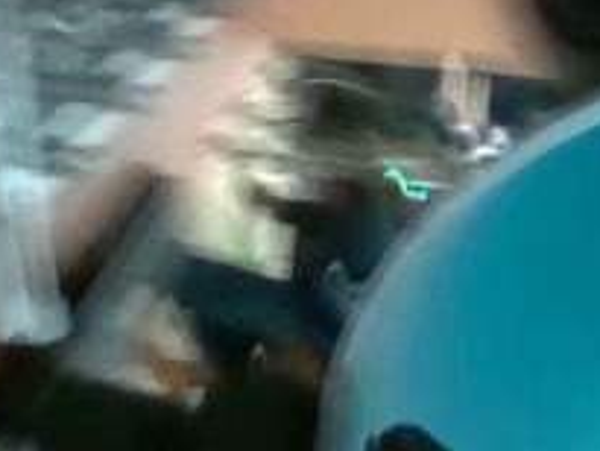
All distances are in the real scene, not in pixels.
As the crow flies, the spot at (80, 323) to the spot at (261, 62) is 16.1 inches.
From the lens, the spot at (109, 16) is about 17.9 inches away.
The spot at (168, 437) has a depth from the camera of 17.7 inches.
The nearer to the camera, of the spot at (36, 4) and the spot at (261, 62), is the spot at (36, 4).
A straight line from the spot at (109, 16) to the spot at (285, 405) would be 8.0 inches long.
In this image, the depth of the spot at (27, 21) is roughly 16.8 inches.
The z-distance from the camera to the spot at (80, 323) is 20.7 inches.
